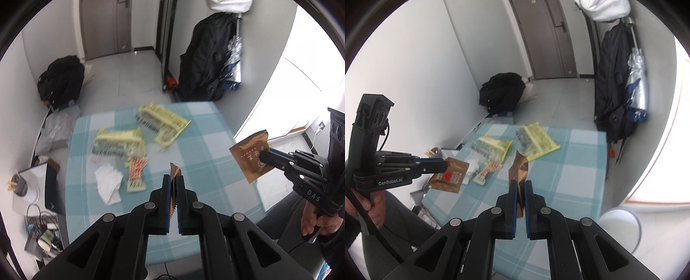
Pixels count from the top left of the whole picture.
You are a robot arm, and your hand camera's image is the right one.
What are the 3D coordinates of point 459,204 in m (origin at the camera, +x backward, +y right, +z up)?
(-0.281, -0.151, -0.135)

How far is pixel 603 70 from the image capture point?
0.294 m

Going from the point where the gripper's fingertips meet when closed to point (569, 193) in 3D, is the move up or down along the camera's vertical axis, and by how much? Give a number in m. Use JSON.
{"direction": "down", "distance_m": 0.048}

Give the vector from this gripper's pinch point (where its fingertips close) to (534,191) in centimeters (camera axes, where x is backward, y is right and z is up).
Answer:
(-13.2, 2.8, -4.9)

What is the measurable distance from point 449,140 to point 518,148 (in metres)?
0.942

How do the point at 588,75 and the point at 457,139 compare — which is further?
the point at 588,75

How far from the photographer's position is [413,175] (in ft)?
0.381

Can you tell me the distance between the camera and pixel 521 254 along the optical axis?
175mm

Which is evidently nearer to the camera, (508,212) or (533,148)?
(508,212)

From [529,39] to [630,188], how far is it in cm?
256.3

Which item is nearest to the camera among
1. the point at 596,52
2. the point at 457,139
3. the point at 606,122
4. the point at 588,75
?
the point at 606,122

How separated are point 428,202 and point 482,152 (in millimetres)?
234

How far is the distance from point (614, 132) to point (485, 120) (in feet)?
3.658

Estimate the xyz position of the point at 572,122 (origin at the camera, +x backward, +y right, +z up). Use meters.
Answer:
(-1.081, 0.450, 0.239)

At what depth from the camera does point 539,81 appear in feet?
7.216

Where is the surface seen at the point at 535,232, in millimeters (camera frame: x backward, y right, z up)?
(-61, 8, -44)

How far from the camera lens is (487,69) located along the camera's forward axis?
53.55 inches

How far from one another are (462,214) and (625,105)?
54.1cm

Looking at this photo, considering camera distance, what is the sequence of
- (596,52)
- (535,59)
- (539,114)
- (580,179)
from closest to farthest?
(580,179), (596,52), (539,114), (535,59)

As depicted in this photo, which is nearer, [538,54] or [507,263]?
[507,263]

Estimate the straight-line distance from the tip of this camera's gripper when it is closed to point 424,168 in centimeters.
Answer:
12.8

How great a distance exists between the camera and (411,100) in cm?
68.7

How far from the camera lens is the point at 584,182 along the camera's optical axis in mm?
236

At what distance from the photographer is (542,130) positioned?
1.196ft

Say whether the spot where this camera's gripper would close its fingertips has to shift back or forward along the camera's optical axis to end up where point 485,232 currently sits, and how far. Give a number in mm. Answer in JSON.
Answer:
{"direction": "back", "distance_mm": 74}

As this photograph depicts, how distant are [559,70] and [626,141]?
210.6 cm

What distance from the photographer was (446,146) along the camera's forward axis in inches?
41.21
